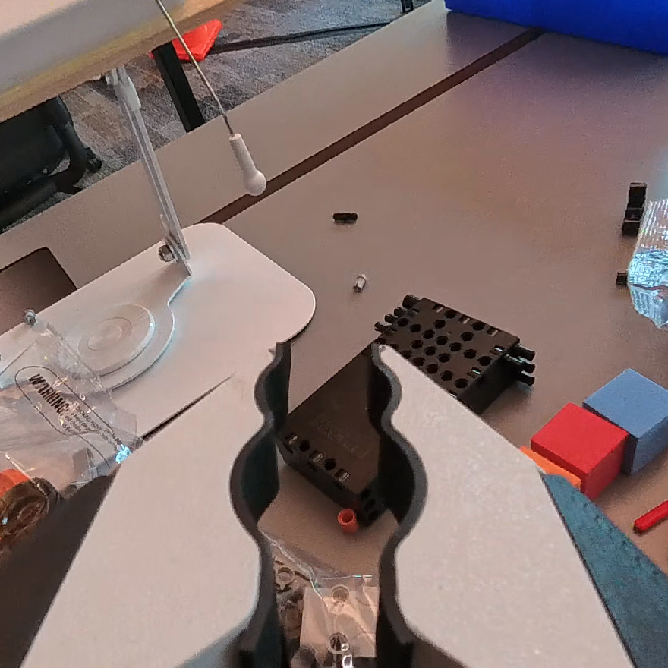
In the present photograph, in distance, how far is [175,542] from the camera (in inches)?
3.11

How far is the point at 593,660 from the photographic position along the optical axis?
0.206 ft

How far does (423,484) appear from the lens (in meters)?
0.090

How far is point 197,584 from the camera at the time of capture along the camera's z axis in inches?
2.84

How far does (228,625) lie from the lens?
67 mm

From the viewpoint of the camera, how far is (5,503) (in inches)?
10.47

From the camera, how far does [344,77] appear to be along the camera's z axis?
1.982 ft
